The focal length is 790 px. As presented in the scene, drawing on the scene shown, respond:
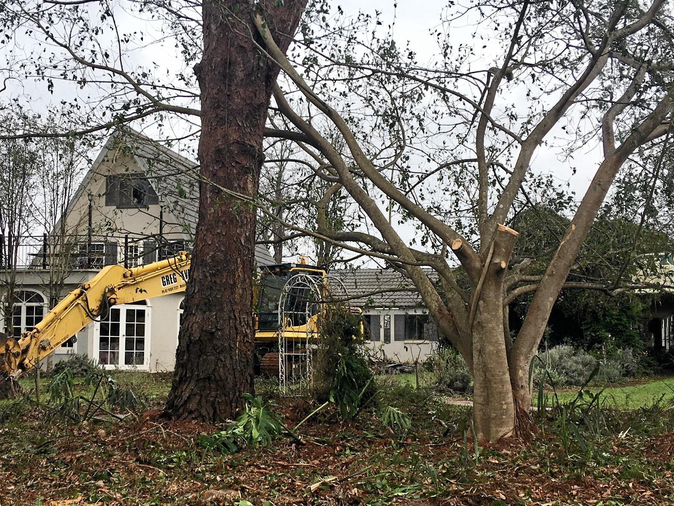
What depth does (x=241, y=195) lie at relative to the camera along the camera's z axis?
6.43m

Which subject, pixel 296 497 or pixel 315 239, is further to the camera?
pixel 315 239

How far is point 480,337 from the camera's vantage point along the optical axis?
6367 millimetres

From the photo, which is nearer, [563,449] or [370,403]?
[563,449]

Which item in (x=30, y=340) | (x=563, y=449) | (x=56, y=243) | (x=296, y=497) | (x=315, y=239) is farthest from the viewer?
(x=56, y=243)

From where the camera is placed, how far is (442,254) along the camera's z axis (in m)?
7.12

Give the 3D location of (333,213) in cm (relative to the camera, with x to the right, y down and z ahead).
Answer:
(-4, -41, 840)

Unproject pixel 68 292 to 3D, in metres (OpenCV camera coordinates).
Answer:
(-6.37, 0.94, 18.46)

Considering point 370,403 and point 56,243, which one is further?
point 56,243

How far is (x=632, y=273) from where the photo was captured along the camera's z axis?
7.61m

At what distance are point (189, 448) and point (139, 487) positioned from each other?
45.0 inches

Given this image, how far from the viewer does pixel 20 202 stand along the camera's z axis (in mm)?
16698

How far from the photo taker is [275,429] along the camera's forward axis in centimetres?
646

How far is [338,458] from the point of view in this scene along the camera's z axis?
5.96 m

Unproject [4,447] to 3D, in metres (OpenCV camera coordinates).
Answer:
(-2.86, 1.67, 6.61)

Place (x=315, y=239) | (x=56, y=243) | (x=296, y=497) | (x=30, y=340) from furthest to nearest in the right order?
(x=56, y=243) > (x=30, y=340) > (x=315, y=239) > (x=296, y=497)

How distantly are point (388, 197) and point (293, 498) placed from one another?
9.50ft

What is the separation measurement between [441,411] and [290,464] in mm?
2897

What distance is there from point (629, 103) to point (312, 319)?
3894 millimetres

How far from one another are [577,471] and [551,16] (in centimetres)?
387

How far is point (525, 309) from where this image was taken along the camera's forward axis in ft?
59.6

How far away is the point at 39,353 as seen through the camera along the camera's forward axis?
1105 centimetres

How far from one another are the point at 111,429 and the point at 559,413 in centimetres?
400
